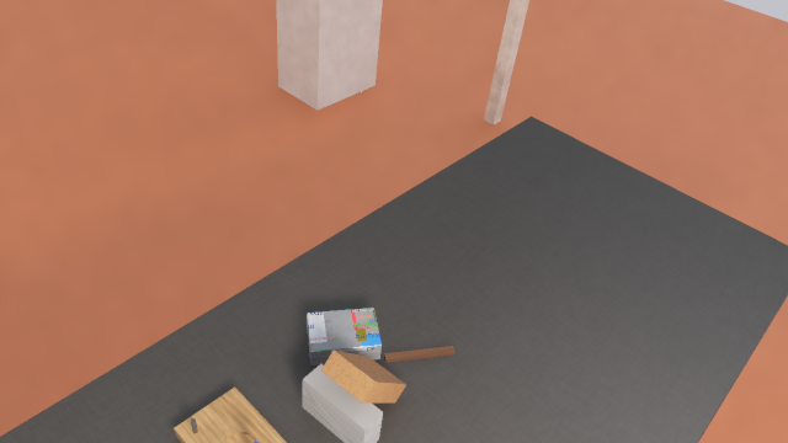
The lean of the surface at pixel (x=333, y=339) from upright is 90 degrees.
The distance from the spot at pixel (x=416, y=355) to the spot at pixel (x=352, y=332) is 10.0 centimeters.
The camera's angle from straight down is 50 degrees.
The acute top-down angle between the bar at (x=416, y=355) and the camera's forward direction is 73 degrees.
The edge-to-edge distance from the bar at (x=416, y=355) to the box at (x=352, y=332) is 0.7 centimeters.
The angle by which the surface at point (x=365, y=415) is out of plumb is 90 degrees.
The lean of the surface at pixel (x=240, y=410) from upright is 90 degrees.
